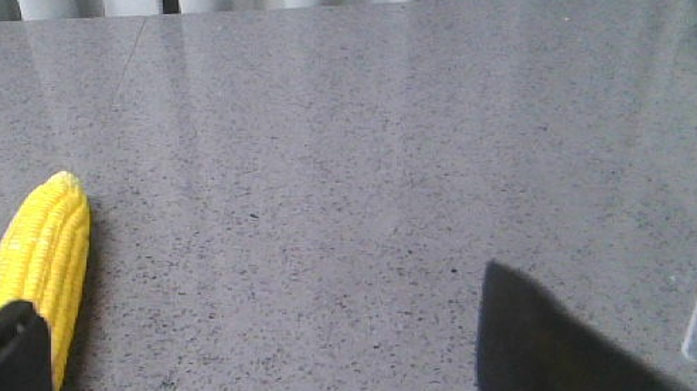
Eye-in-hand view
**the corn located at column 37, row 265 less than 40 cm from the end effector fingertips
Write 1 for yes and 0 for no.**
1

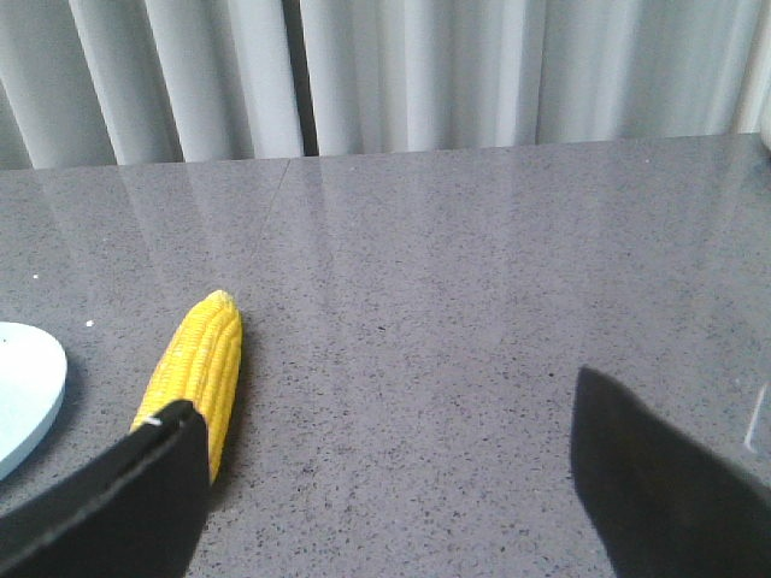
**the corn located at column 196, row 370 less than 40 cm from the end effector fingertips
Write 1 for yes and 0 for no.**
1

